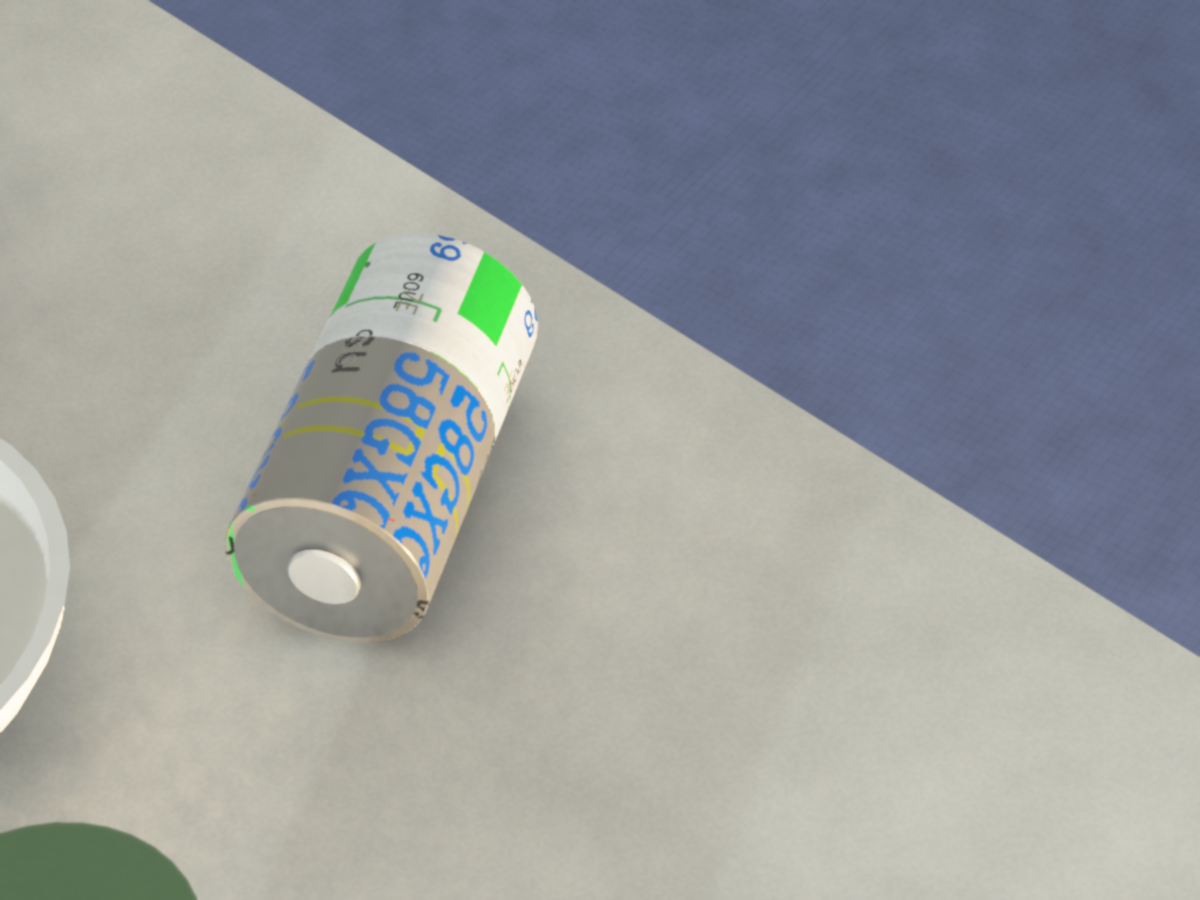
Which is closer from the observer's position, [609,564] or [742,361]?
[609,564]

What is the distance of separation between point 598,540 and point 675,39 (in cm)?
220.7

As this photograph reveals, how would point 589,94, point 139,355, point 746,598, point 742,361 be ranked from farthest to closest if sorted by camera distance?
point 589,94 → point 742,361 → point 139,355 → point 746,598

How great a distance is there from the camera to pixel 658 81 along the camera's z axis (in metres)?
2.578

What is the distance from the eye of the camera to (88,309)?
49.2cm

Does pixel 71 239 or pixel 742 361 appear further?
pixel 742 361

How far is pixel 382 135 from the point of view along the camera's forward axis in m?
2.539

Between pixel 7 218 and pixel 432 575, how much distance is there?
0.135 m

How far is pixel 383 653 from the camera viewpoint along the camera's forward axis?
17.18 inches

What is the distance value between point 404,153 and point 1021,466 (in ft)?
2.154

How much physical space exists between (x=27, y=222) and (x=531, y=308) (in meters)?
0.108

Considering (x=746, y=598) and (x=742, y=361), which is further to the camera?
(x=742, y=361)

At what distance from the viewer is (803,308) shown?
2.364 m

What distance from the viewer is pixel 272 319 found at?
48.9 centimetres

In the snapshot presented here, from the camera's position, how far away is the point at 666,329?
484mm

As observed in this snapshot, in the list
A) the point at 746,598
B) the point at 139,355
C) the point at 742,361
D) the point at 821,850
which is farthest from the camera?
the point at 742,361

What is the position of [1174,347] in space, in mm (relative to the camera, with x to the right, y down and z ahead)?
(480, -86, 2317)

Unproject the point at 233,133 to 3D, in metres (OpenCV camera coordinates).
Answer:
(-0.069, -0.060, 0.524)

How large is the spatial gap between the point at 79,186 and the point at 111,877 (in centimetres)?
27.7

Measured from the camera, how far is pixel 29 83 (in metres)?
0.536

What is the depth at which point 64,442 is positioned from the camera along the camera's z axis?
18.51 inches

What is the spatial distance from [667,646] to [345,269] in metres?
0.105

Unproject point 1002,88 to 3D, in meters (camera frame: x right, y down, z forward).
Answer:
(0.371, -0.333, 2.554)
